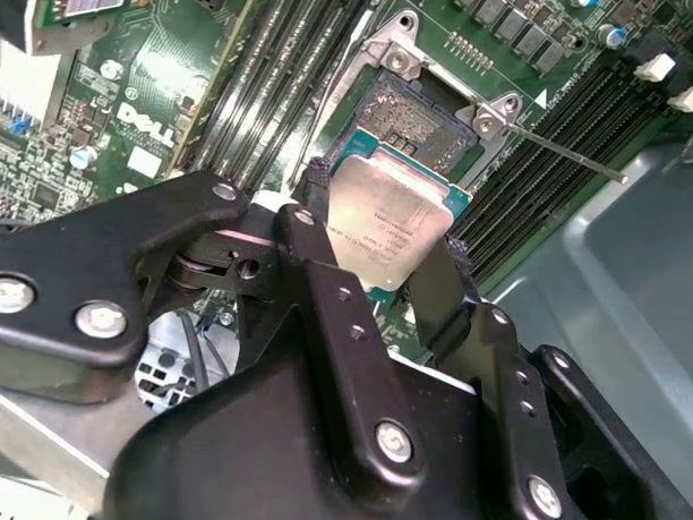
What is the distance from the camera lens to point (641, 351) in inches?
6.26

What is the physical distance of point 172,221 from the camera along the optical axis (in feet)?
0.28

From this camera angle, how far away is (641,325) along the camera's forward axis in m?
0.16

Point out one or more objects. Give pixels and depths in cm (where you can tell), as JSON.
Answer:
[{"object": "cpu", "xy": [390, 213], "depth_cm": 14.5}, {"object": "socket", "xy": [419, 116], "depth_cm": 19.2}, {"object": "thin lever", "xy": [561, 151]}, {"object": "motherboard", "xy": [154, 88], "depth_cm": 19.1}]

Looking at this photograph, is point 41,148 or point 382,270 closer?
point 382,270

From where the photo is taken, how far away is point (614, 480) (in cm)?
8.9

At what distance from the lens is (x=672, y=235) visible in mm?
173

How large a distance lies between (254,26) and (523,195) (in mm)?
138

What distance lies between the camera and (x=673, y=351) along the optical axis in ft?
0.49

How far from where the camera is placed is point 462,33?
17.5 cm

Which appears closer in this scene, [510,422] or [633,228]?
[510,422]

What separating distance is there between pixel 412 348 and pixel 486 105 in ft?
0.48

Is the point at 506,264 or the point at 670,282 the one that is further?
the point at 506,264

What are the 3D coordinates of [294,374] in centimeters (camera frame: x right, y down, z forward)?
(-0.8, 1.8, 7.3)

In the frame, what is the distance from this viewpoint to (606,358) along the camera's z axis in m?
0.17

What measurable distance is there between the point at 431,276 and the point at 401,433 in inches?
3.43

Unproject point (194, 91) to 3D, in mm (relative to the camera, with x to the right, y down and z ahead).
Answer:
(-66, -73, 191)
